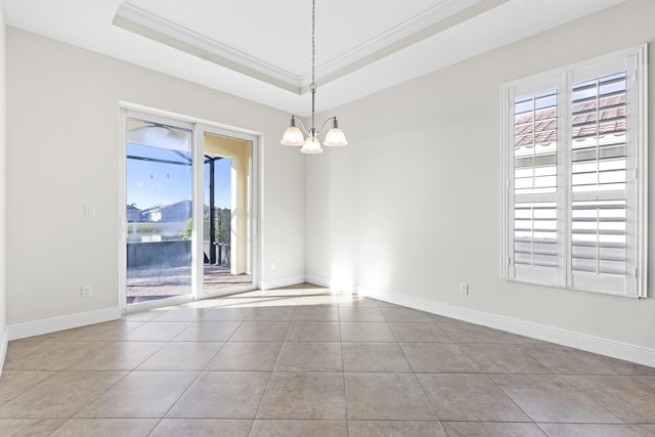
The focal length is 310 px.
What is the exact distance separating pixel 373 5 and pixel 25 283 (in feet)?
13.8

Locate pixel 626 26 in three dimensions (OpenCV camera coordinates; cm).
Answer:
(242, -156, 255)

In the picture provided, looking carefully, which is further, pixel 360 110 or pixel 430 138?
pixel 360 110

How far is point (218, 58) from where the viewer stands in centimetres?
369

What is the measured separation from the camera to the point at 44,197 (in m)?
3.07

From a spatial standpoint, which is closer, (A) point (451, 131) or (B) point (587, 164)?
(B) point (587, 164)

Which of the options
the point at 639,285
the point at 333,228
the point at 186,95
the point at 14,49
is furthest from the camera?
the point at 333,228

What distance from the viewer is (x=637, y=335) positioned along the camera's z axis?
2.51 m

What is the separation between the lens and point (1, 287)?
2549 mm

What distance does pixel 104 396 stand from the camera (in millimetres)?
2031

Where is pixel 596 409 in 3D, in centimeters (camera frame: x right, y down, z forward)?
(163, 116, 191)

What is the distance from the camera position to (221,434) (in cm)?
168

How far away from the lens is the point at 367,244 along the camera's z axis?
15.0 feet

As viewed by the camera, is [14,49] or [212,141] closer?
[14,49]

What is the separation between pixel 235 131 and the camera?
4828 mm

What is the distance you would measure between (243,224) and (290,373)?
312 cm

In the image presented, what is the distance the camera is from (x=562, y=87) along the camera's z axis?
2.85 meters

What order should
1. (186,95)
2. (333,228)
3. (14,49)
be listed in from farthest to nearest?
(333,228) > (186,95) > (14,49)

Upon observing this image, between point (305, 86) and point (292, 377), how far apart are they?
12.4 ft

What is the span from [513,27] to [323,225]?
137 inches

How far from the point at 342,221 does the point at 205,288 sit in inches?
89.2

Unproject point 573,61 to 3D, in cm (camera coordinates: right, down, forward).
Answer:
(219, -139, 280)

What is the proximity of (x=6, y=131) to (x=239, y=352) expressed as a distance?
2.92 metres
